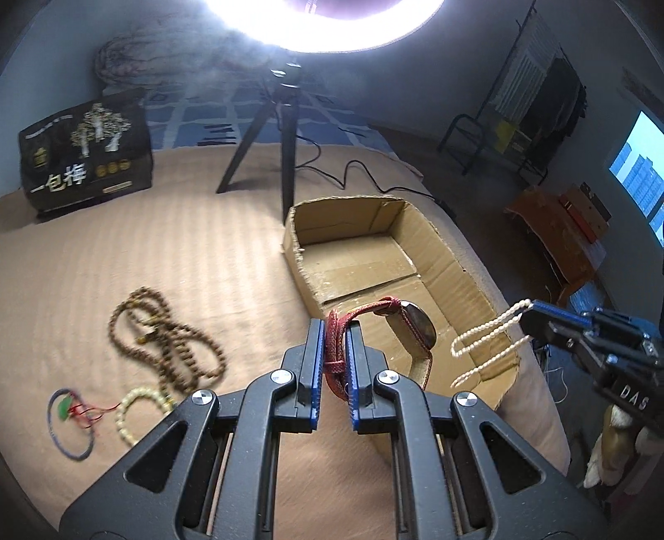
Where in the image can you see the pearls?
(486, 337)

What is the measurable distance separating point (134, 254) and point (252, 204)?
0.170 metres

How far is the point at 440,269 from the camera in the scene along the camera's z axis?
29.1 cm

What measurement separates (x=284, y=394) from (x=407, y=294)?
0.247 metres

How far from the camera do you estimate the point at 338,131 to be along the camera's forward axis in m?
0.594

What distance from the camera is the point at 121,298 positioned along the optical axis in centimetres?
19.5

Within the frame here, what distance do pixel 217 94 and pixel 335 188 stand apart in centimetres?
58.8

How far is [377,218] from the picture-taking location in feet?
1.068

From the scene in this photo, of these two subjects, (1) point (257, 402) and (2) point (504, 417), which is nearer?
(1) point (257, 402)

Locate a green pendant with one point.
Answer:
(65, 407)

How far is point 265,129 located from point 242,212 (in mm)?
306

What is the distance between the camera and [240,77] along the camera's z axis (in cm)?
74.1

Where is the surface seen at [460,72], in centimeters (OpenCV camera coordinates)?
(97.4, -144.1, 135.6)

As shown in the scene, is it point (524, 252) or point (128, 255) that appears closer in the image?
point (128, 255)

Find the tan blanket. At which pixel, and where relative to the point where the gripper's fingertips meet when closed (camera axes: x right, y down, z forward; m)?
(125, 266), offset (-0.232, -0.030, 0.086)

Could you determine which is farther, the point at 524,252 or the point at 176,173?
the point at 524,252

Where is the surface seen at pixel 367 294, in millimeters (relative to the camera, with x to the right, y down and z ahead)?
(38, 36, 280)

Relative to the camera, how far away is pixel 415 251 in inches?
12.69

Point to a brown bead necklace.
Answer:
[166, 337]

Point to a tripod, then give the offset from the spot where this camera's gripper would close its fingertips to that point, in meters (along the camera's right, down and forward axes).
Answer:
(286, 137), offset (-0.053, -0.179, 0.139)

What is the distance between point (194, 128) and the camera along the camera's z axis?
454 mm

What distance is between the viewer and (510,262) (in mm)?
1045

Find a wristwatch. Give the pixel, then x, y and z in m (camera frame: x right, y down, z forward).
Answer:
(417,330), at (0.042, 0.034, 0.119)
